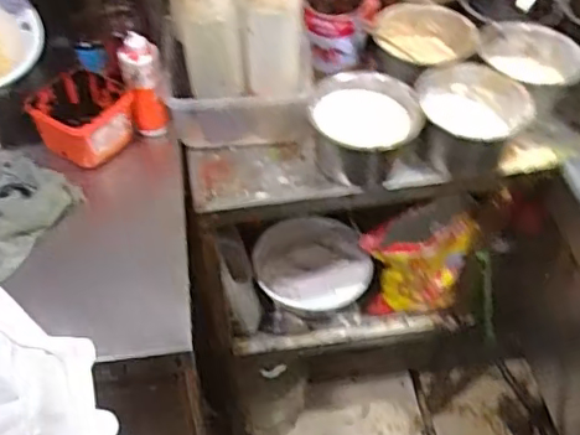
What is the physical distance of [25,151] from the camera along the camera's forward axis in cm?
103.4

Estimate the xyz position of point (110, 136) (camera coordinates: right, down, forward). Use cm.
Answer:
(-25.6, -11.5, 101.6)

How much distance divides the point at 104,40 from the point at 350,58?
0.389 m

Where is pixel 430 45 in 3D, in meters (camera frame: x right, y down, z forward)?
(0.224, -0.275, 1.134)

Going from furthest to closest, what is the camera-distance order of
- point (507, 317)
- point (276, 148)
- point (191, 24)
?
point (507, 317), point (276, 148), point (191, 24)

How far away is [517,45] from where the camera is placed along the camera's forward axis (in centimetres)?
111.0

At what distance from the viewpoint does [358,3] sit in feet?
3.733

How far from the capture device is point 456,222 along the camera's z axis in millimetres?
1150

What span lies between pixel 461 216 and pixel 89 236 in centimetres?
57.8

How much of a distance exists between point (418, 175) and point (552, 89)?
0.780ft

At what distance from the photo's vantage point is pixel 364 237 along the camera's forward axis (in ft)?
3.813

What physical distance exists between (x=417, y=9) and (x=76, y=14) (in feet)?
1.733

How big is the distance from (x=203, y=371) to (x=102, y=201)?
48.2cm

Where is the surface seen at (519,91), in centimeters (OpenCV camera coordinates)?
(33.1, -18.2, 102.6)

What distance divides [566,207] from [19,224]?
78.9cm

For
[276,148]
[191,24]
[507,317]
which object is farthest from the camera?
[507,317]

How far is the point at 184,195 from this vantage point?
0.997 m

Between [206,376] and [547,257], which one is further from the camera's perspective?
[206,376]

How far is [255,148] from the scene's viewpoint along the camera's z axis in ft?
3.465

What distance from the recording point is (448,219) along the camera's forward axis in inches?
45.36

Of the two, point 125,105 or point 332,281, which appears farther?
point 332,281

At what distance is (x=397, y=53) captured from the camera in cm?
113.9
